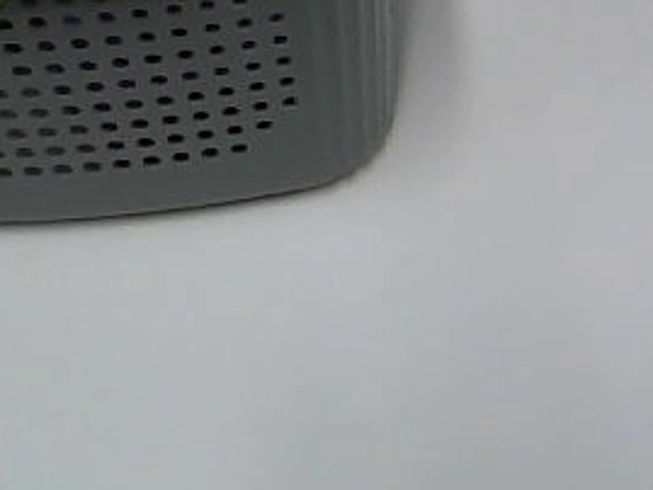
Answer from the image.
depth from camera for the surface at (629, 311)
That's 15.6in.
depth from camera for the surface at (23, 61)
That's 14.4in.
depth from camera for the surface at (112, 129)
That's 15.5in.
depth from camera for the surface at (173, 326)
That's 16.3in.
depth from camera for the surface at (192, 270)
That's 16.8in.
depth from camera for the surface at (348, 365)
That's 15.6in.
